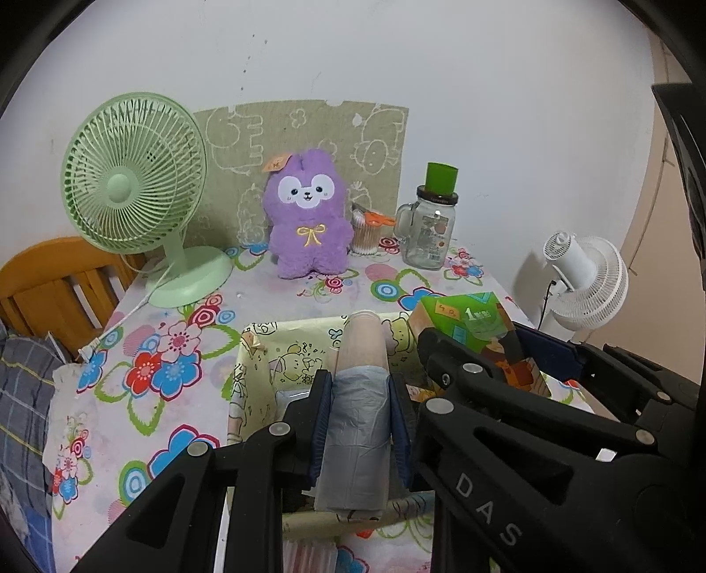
Can you tell how far the tissue pack seen at (468, 326) is from the camera (mm)? About 123 millimeters.
the depth at the spot at (422, 279) (mm)? About 450 millimeters.
Is the spot at (445, 123) in front of the yellow patterned fabric box seen at (260, 356), as seen from the camera? True or false? False.
Which lies at a shorter distance from the camera: the spot at (369, 279) or the spot at (526, 472)? The spot at (526, 472).
The spot at (206, 162) vs the spot at (534, 340), which is nearer the lens? The spot at (534, 340).
I want to know how far the spot at (492, 190) is from the camera. In mm, please. About 539 millimeters.
